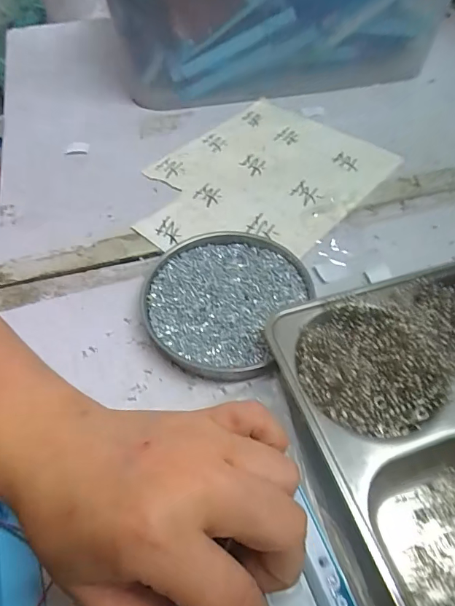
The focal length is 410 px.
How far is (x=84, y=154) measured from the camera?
0.479 metres

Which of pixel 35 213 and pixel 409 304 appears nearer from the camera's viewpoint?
pixel 409 304

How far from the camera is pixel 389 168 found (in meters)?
0.443

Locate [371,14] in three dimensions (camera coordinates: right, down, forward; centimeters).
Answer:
(18.1, -36.4, 51.3)

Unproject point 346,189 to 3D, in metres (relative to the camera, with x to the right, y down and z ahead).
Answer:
(0.124, -0.118, 0.423)

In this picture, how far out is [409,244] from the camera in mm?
391

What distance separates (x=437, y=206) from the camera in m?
0.417

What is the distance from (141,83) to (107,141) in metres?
0.097

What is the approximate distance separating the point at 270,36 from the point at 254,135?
124 millimetres

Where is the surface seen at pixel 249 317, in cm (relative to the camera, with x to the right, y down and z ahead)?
(1.8, 1.2, 33.2)

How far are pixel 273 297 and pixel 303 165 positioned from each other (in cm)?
18.9

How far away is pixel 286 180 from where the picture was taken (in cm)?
43.9

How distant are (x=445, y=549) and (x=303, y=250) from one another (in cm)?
24.7

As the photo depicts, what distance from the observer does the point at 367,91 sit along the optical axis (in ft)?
1.800

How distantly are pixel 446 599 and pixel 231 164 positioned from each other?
1.363 ft

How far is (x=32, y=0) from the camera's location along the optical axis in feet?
5.601

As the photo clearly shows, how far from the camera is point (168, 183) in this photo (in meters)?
0.442

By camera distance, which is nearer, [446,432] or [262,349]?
[446,432]

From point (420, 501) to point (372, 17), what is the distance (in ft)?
1.830

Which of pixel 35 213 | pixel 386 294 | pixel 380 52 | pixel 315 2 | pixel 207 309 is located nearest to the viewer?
pixel 386 294

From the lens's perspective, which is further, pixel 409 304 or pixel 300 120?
pixel 300 120

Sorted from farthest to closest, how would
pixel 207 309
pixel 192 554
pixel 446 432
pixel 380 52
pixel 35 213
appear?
pixel 380 52, pixel 35 213, pixel 207 309, pixel 446 432, pixel 192 554

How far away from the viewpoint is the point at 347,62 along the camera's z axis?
1.844ft
